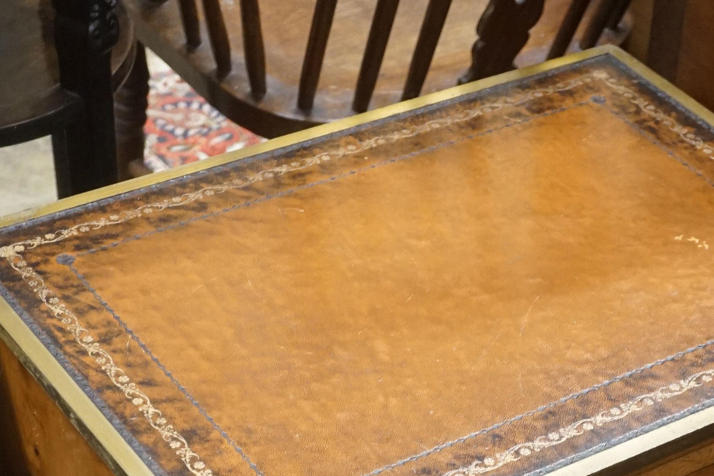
Question: Camera distance of the wooden chair seat at pixel (x=347, y=35)?
Answer: 7.7ft.

Question: What's the range from the camera to the chair spindle at pixel (x=249, y=8)?
Answer: 6.9ft.

Question: Judging from the image, how far is the chair spindle at pixel (x=249, y=8) from the wooden chair seat at pixel (x=347, y=35)?
Answer: 0.8ft.

